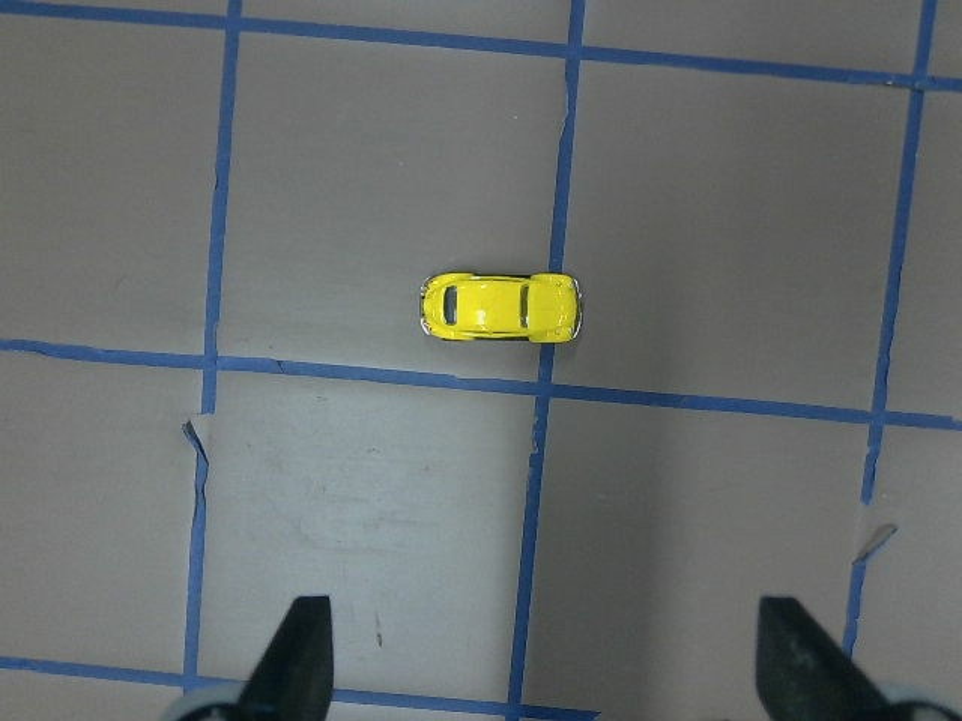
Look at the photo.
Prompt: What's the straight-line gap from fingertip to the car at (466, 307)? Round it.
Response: 32 cm

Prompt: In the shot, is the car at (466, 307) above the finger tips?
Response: yes

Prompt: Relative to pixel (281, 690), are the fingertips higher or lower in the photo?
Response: higher

